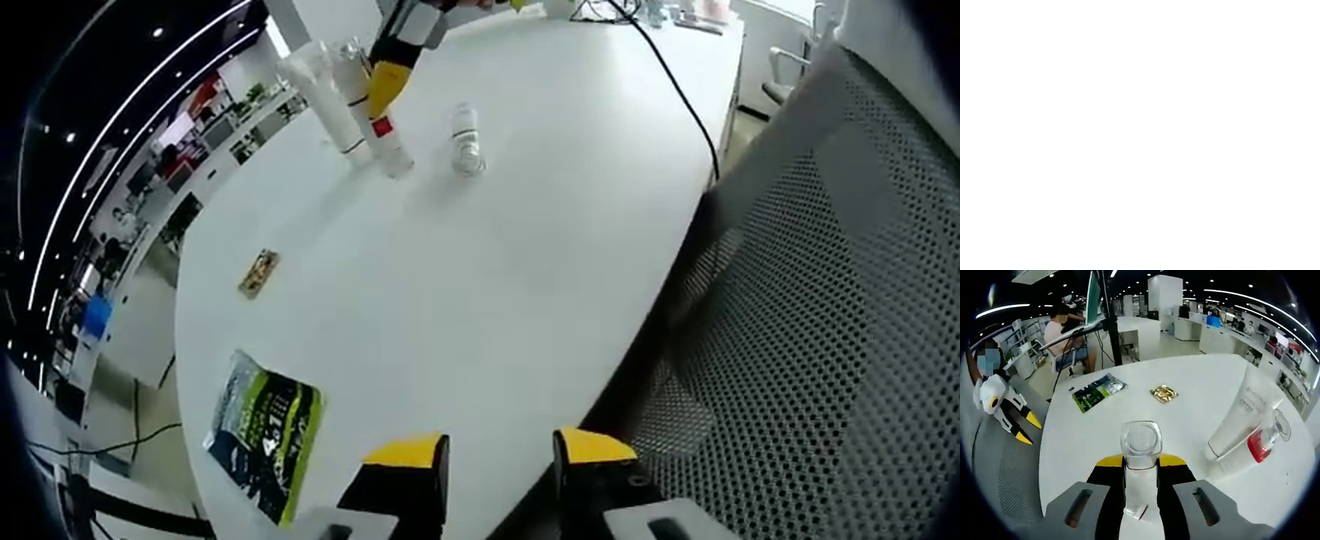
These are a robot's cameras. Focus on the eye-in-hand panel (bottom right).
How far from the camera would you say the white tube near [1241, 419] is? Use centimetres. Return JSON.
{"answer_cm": 10.8}
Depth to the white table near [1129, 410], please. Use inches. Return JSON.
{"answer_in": 11.5}
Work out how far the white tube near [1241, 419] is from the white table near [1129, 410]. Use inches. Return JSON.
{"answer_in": 9.5}
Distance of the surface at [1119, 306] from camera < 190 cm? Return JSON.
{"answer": false}
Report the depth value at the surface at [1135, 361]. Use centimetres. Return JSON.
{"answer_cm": 194.5}
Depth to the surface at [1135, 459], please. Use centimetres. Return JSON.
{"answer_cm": 7.9}
